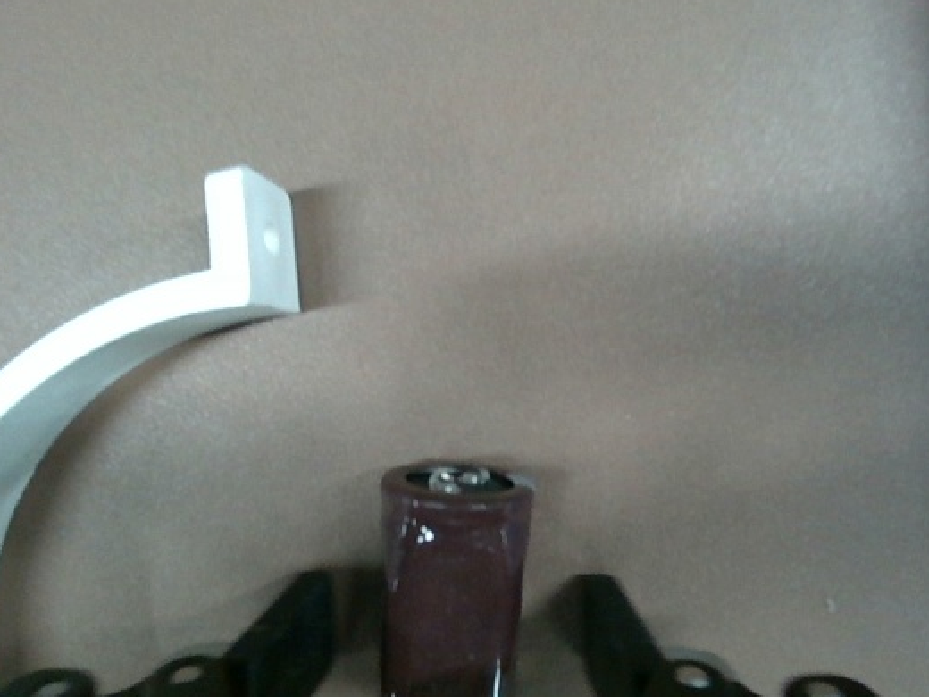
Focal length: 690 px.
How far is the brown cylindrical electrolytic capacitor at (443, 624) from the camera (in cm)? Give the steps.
Real span: about 2.4 cm
Endpoints: (384, 622), (516, 628)
Apparent span = sqrt((516 - 384)^2 + (628 - 622)^2) = 132 px
Distance from the camera = focal length * real span / apparent span = 690 * 2.4 / 132 = 12.5 cm
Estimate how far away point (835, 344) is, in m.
0.145
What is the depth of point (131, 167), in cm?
14.6
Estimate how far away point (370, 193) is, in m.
0.145
